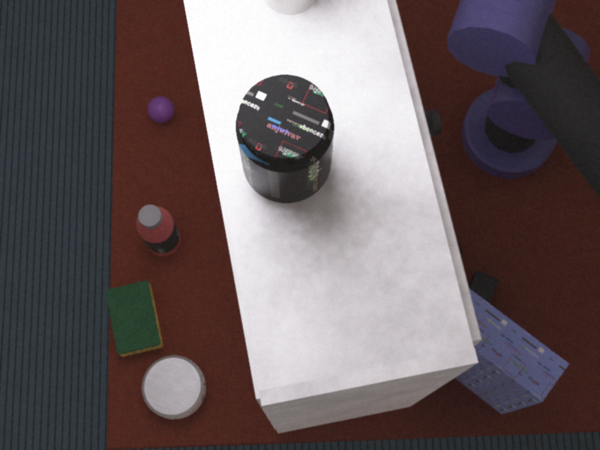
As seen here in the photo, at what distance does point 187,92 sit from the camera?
1368 millimetres

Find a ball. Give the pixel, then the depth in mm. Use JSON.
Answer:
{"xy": [160, 109], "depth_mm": 1319}

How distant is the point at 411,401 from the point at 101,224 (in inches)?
51.41

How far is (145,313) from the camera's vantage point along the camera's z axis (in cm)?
124.4

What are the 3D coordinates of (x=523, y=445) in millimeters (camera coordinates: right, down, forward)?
(525, 516, 2090)

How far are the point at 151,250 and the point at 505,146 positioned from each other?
1.742 ft

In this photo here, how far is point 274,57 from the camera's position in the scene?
0.831m

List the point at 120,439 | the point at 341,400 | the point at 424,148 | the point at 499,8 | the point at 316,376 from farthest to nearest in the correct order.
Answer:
the point at 120,439 > the point at 499,8 > the point at 341,400 > the point at 424,148 > the point at 316,376

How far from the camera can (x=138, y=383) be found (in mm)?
1249

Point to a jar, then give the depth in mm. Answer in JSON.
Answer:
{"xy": [285, 138], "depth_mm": 693}

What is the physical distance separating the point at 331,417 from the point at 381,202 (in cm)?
41.1

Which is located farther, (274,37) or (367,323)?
(274,37)

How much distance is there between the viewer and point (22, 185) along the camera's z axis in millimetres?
2267

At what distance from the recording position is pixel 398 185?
79.7 centimetres

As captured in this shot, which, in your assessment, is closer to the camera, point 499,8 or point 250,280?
point 250,280

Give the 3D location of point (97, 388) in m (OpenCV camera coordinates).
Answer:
(-0.483, 0.390, 2.129)

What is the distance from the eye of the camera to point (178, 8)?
1.407 meters

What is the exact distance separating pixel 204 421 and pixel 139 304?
0.186 metres

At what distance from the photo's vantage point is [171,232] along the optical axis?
48.27 inches
